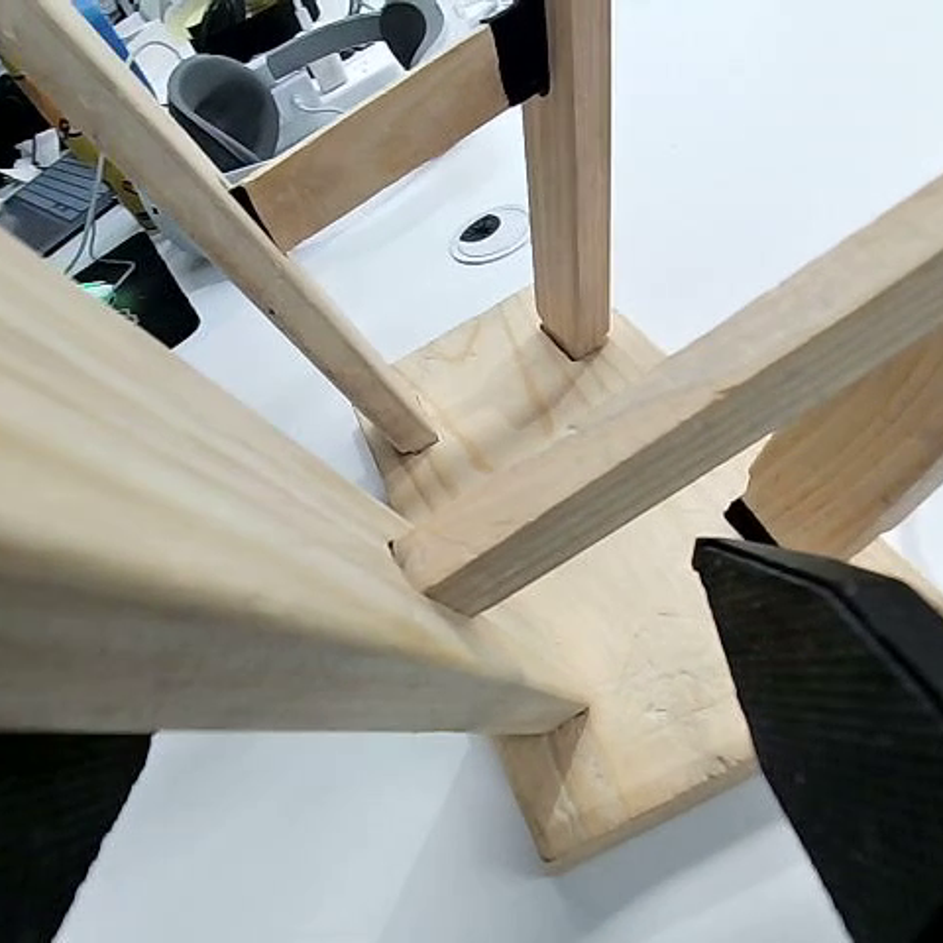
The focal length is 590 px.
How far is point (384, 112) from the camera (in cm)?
18.5
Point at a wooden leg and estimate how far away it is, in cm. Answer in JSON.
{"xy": [562, 122], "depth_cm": 18.3}
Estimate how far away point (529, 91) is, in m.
0.182
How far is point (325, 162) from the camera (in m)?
0.184
